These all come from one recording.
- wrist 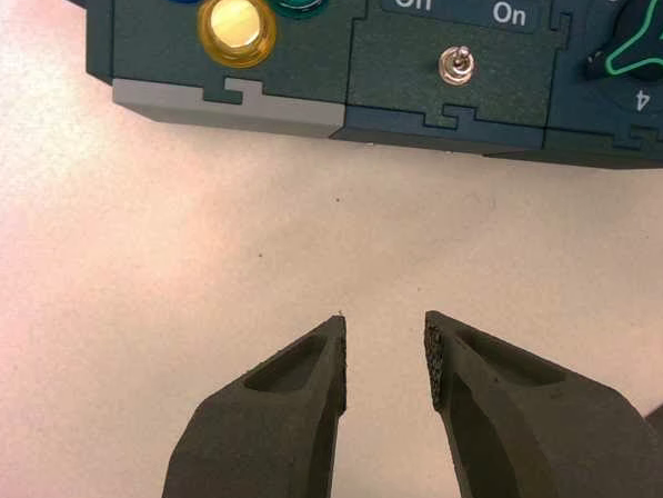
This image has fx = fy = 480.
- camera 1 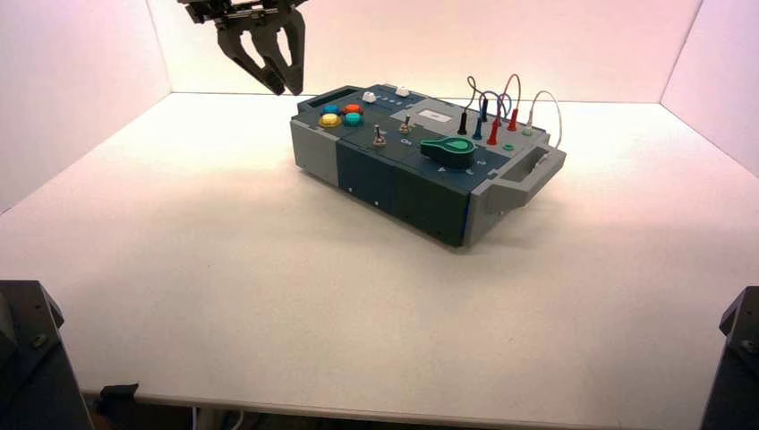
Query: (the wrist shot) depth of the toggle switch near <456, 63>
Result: Approximately 8.8 inches
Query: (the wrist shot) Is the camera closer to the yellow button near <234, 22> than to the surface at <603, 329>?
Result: Yep
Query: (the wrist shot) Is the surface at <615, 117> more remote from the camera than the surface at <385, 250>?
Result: Nope
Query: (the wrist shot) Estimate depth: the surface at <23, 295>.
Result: Approximately 11.7 inches
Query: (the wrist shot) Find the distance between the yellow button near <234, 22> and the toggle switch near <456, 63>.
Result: Approximately 4.0 inches
